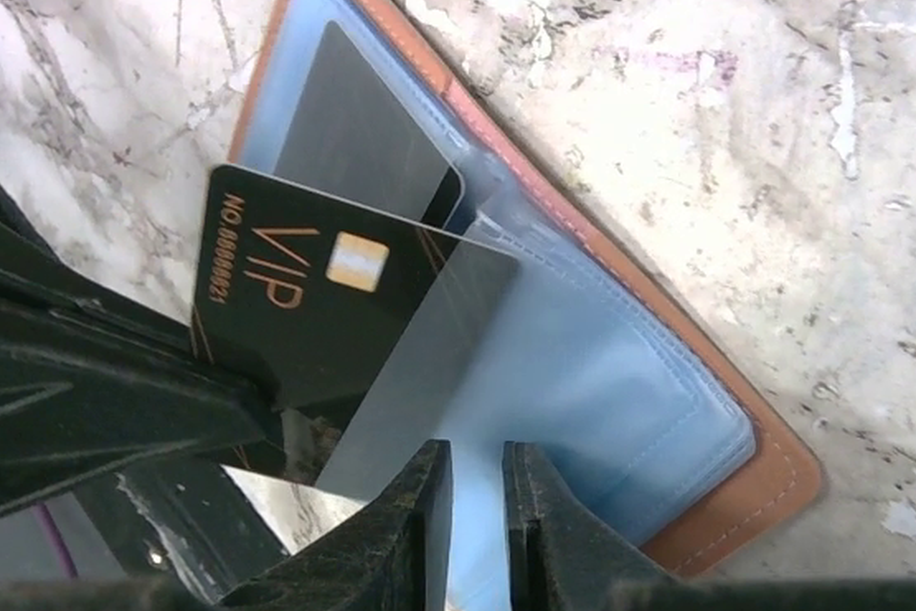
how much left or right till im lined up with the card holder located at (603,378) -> Maybe 0.024 meters to the right.
